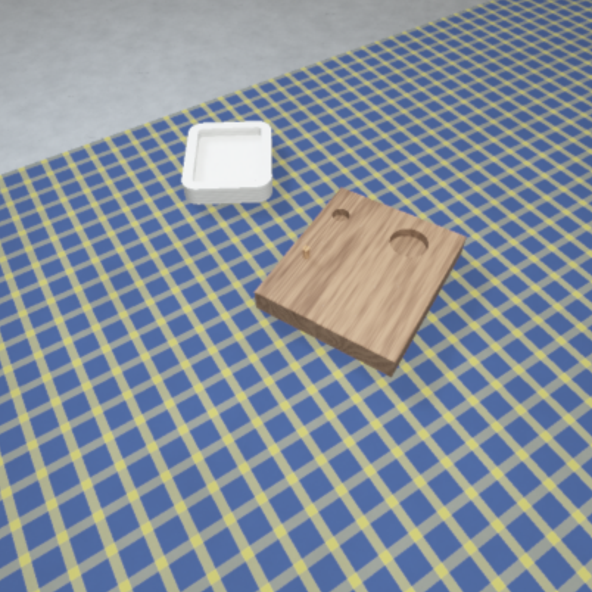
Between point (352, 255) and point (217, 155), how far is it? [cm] 15
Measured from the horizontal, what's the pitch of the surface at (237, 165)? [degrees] 0
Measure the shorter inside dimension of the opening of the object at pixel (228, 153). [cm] 5
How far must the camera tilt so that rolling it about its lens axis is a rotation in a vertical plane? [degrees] 53
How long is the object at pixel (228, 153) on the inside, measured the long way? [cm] 6
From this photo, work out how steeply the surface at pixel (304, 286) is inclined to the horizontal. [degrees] 0
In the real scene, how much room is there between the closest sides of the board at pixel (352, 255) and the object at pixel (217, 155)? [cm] 5
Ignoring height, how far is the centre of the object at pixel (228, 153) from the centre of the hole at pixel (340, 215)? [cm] 11
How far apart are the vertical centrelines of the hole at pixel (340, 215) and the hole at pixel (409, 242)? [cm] 5
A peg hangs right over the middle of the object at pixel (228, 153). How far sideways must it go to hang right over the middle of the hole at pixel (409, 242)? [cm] 16
